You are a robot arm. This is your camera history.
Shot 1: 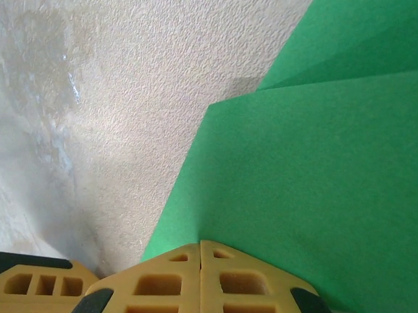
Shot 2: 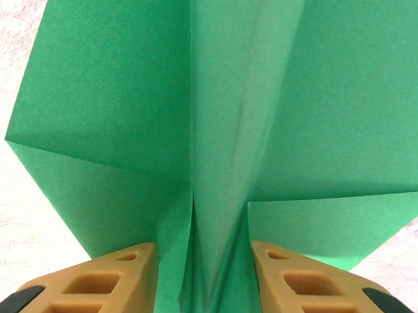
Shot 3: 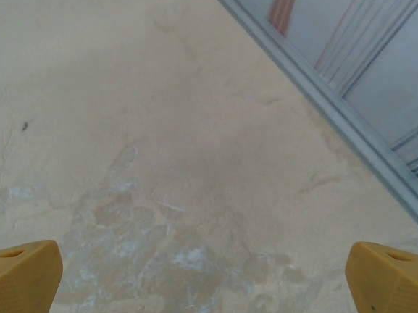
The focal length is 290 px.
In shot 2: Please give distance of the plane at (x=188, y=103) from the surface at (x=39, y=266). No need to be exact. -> About 4 inches, straight-line.
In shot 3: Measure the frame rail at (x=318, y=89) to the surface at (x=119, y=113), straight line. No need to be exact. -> Best guess: 8 inches.
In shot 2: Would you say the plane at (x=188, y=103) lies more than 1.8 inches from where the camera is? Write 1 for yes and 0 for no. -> 1
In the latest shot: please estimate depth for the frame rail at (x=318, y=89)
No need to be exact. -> About 11 inches from the camera.
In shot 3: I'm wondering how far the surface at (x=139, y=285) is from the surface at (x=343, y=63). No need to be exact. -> approx 11 inches
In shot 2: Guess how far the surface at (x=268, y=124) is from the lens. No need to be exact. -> I'd estimate 4 inches.
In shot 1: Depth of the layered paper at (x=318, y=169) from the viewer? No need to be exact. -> It's 2 inches away.
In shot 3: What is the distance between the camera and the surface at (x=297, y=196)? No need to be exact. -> That's 9 inches.
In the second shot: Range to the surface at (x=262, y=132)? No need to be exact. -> It's about 4 inches away.
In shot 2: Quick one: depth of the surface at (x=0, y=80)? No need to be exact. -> Looks like 4 inches.
